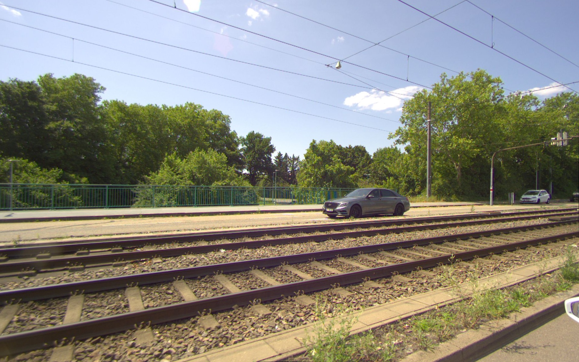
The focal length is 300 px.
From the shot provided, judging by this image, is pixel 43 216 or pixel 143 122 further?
pixel 143 122

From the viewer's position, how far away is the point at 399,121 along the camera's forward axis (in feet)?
124

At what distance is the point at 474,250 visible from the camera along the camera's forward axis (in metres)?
6.76

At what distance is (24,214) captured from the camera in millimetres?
12356

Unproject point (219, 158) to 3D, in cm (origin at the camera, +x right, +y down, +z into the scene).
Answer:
(-1108, -364, 4533)

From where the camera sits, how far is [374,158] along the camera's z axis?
74.8m

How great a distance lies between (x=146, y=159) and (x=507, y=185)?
60364mm

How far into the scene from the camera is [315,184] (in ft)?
88.7

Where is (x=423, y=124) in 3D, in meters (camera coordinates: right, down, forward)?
(16.84, -7.19, 38.01)

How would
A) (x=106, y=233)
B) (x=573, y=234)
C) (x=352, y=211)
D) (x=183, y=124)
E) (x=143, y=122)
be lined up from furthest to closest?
(x=183, y=124)
(x=143, y=122)
(x=352, y=211)
(x=573, y=234)
(x=106, y=233)

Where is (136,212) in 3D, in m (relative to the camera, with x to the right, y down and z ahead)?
(-7.58, 1.39, 14.49)

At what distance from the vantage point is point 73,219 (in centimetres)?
1164

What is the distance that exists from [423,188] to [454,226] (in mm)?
30264

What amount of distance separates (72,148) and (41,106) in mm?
6813

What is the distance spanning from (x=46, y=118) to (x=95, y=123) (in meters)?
5.55

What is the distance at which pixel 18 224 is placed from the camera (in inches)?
390

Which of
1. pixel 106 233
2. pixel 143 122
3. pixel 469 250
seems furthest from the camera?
pixel 143 122

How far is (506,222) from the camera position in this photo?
12599mm

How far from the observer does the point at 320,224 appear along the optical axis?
1029cm

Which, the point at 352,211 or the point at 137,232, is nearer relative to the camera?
the point at 137,232

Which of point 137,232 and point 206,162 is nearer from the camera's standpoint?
point 137,232

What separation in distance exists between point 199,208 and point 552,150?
57334mm

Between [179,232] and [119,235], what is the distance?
1.46 m
